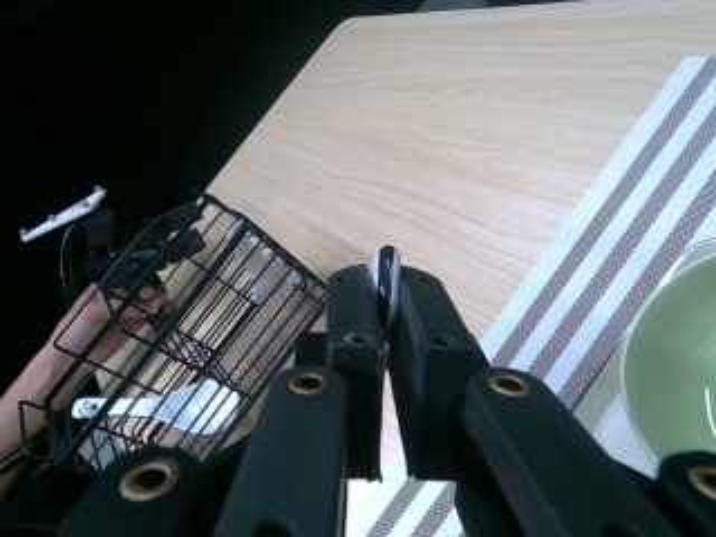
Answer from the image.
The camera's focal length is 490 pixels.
From this vantage point, how far off is pixel (213, 57)? In centimetres, please. Tell me briefly.
Pixel (213, 57) sits about 121.2cm away.
Calculate the distance from pixel (502, 330) to pixel (34, 424). In centimetres, please. Tell me briefly.
It's about 47.3cm.
Looking at this photo, what's the depth of pixel (692, 401)? In centimetres, please. Tell me briefly.
Somewhere near 22.4cm.
Estimate depth: pixel (330, 90). In centimetres, please. Tell me briefly.
About 63.3cm from the camera.
